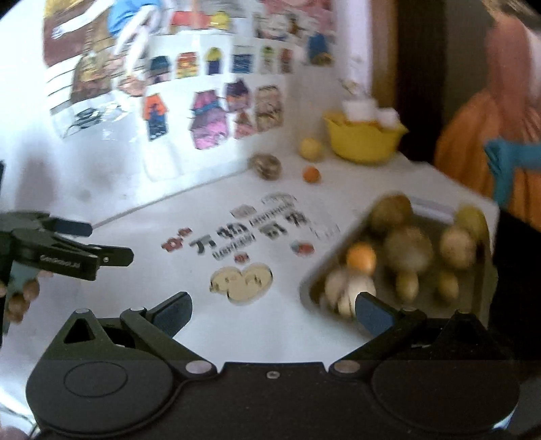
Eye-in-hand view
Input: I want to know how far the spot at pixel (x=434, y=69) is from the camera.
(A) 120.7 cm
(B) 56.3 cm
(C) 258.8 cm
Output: B
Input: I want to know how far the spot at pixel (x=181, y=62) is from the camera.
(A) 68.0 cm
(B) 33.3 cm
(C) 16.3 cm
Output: B
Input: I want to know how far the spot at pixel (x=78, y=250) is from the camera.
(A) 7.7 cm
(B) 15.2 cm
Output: B
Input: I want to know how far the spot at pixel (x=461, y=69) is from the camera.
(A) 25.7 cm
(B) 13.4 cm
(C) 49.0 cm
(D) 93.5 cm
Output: C
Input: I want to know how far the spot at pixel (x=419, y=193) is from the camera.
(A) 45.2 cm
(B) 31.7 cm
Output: A
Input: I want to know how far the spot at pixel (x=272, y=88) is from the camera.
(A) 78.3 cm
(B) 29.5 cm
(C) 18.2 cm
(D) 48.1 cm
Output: D
